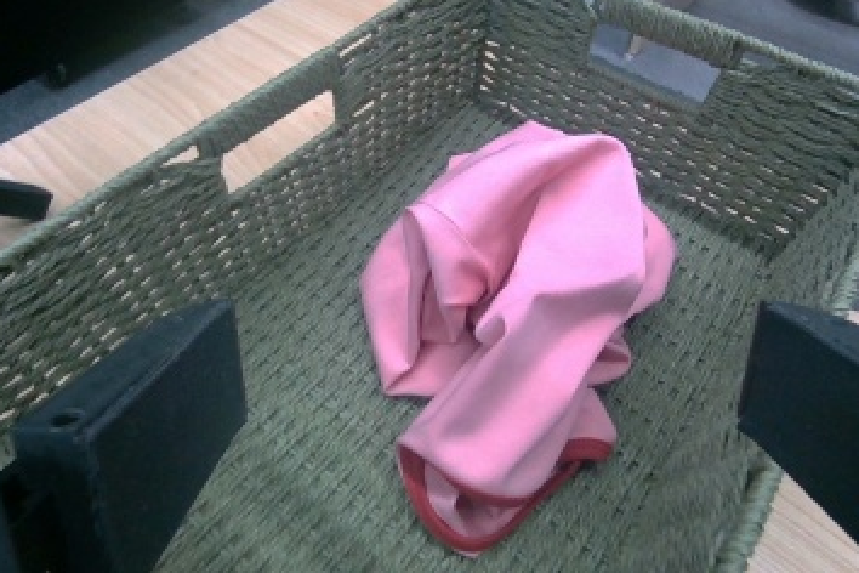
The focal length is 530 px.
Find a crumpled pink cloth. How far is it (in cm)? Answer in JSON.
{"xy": [525, 307], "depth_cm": 21.1}
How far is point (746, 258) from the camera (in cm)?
34.0
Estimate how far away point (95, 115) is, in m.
0.42
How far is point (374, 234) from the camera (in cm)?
34.7
